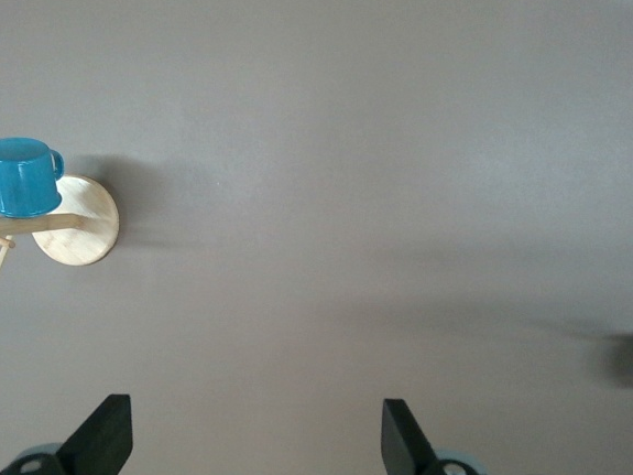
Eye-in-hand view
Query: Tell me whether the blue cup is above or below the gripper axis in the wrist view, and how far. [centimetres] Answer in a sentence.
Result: To line the gripper up with the blue cup in its own frame, it must move 13.6 cm up.
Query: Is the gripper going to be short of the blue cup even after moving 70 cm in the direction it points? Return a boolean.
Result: False
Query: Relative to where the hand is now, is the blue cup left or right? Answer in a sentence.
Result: Relative to the gripper, the blue cup is on the left.
